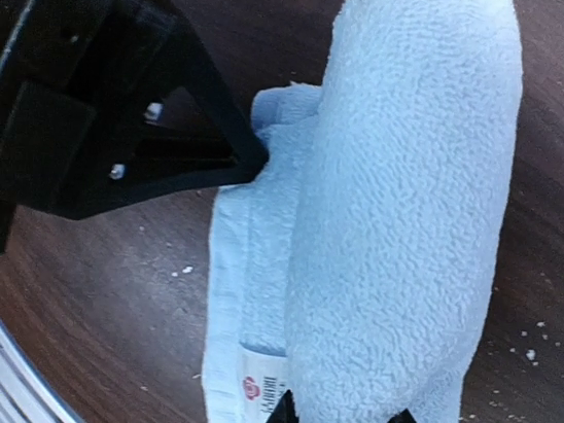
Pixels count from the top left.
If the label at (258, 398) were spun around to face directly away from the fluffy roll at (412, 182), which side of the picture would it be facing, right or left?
Left
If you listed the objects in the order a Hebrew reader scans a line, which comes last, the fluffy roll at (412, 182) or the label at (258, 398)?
The label
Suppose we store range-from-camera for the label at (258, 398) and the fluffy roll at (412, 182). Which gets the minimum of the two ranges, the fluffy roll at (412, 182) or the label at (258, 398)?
The fluffy roll
